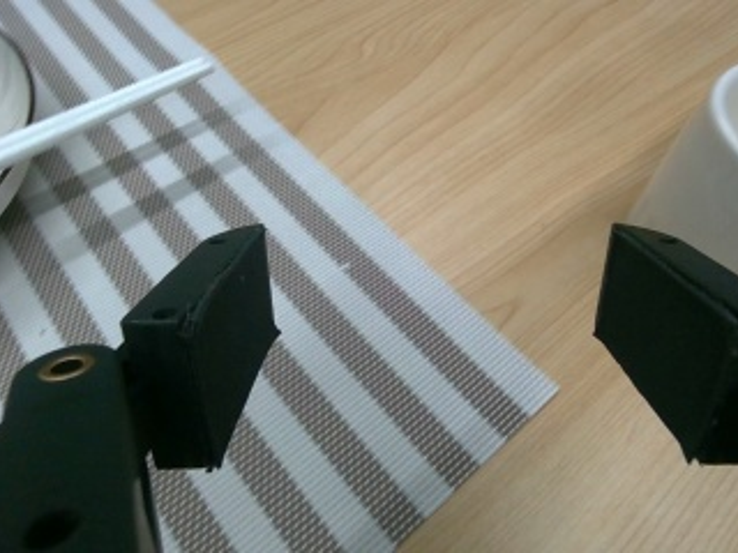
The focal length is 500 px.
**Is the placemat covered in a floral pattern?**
No, it's striped.

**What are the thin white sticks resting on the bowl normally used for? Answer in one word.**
Eating

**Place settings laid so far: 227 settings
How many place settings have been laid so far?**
So far, 227 place settings have been laid.

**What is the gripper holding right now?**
Nothing, it's empty.

**Of the point at (478, 466) and the chopsticks located at (65, 120), which has the smaller depth? Reply in plain English.**
The point at (478, 466), it seems.

**Estimate the camera's range to the point at (734, 397). Reply in plain English.**
6.9 cm.

**Distance between the chopsticks located at (65, 120) and the point at (476, 114) please
Reply in plain English.**
It's about 16.6 cm.

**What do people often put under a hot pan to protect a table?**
A trivet

**What's the range from the camera to the point at (26, 309)? Reply in plain English.**
Roughly 18.2 cm.

